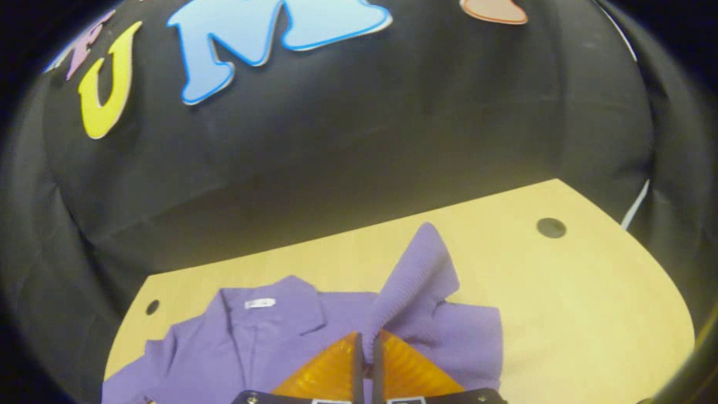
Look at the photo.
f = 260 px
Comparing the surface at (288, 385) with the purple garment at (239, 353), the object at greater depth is the purple garment at (239, 353).
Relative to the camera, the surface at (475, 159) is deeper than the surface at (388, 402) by 364 millimetres.
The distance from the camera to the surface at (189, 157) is 393 millimetres.
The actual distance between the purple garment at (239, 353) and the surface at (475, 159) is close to 535 millimetres.
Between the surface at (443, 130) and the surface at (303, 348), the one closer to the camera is the surface at (303, 348).
